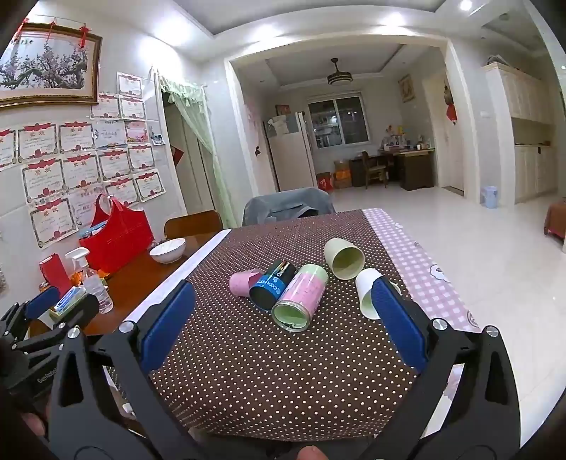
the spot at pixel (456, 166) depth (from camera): 2.867 m
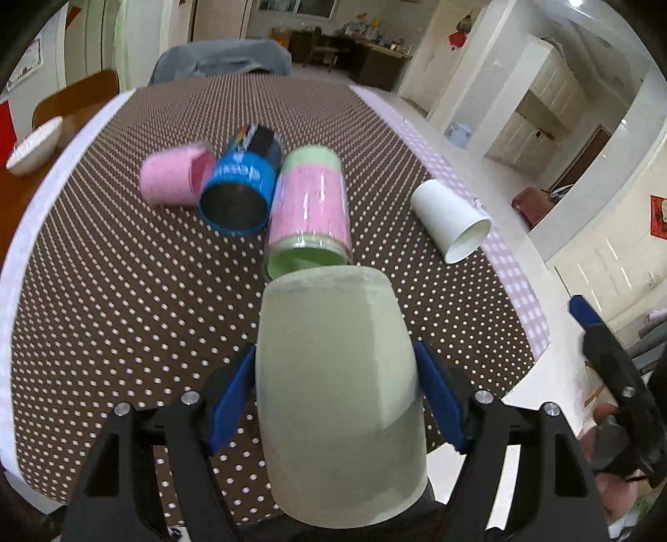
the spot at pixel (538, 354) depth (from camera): 0.239 m
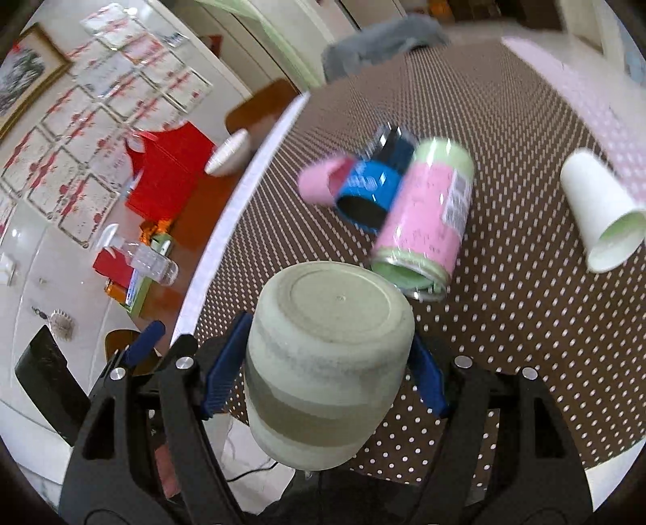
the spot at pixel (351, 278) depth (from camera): 0.102 m
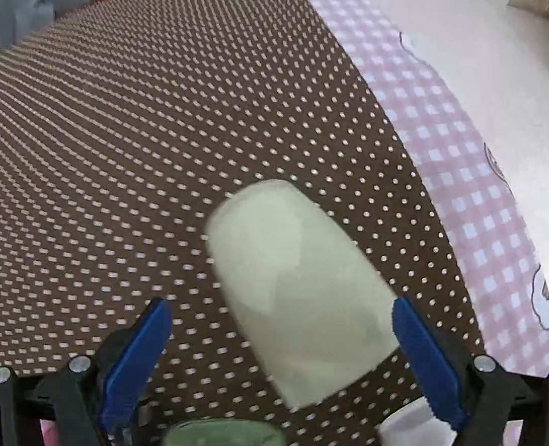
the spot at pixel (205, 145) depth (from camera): 0.205 m
